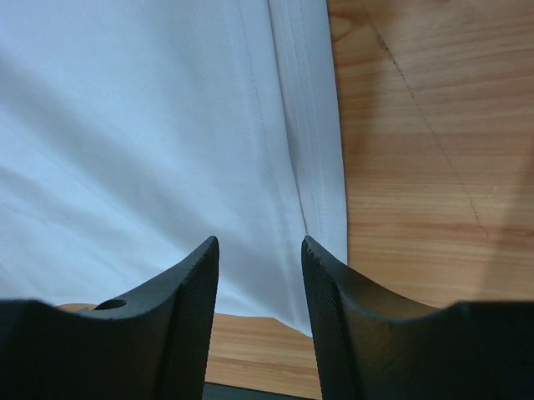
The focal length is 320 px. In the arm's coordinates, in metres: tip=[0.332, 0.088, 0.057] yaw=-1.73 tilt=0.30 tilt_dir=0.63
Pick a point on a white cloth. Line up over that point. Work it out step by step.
White cloth: pixel (165, 124)
Where the gripper would land: (276, 193)
Error right in the image ≈ -0.058 m
Error up in the image ≈ 0.035 m
Image right, in the arm's axes = (cos(yaw), sin(yaw)) = (cos(-1.73), sin(-1.73)) = (-0.159, -0.987)
Image up, in the arm's axes = (-sin(yaw), cos(yaw)) = (0.987, -0.159)
Move = error right * image right + error up * image up = -0.058 * (-0.159, -0.987) + 0.035 * (0.987, -0.159) = (0.044, 0.052) m
New position = tip + move = (0.332, 0.088) + (0.044, 0.052) = (0.376, 0.140) m
Distance to move = sqrt(0.044^2 + 0.052^2) = 0.068 m
Lined up before the move (within 0.02 m)? 0.068 >= 0.02, so no
